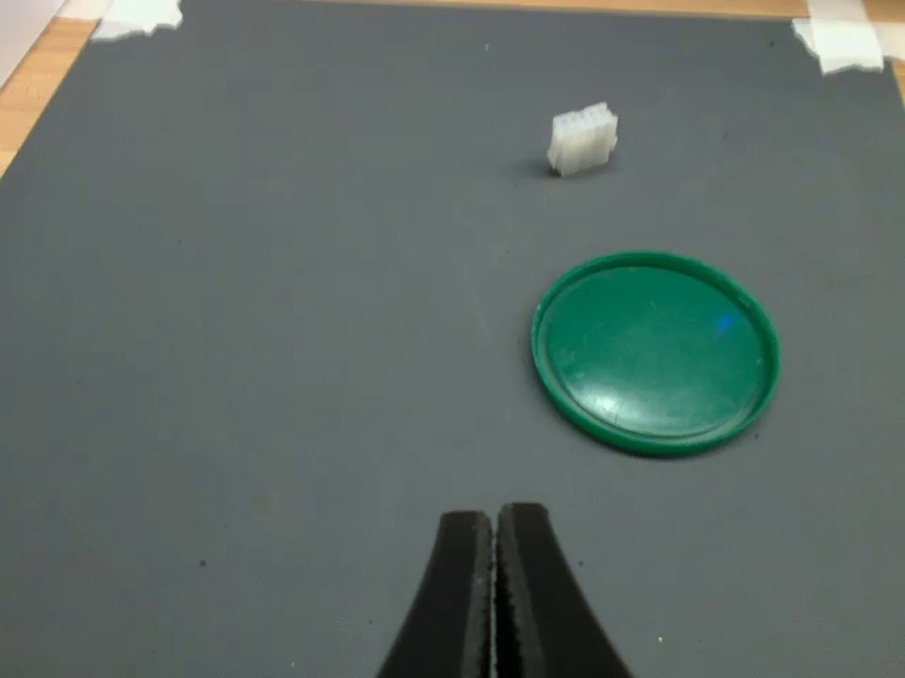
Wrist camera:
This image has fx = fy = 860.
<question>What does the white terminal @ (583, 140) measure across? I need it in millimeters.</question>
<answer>30 mm wide.</answer>
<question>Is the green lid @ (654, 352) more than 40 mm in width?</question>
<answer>Yep</answer>
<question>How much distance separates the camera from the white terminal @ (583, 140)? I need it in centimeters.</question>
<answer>I'd estimate 35.6 cm.</answer>
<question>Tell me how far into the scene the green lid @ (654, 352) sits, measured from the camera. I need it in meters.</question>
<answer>Approximately 0.304 m.</answer>
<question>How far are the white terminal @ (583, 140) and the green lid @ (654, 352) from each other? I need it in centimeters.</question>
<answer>Roughly 10.3 cm.</answer>
